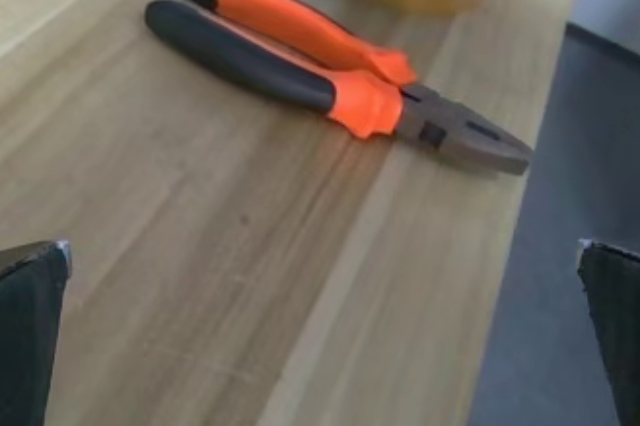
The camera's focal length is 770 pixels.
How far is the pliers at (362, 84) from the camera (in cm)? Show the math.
True size ≈ 16.2 cm
Opposite edges: (173, 0), (529, 158)
Apparent size = √((529 - 173)² + (158 - 0)²) = 389 px
Depth = focal length × true size / apparent size = 770 × 16.2 / 389 = 32.1 cm
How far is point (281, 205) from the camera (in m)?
0.279
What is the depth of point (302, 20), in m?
0.324
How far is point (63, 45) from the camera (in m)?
0.304
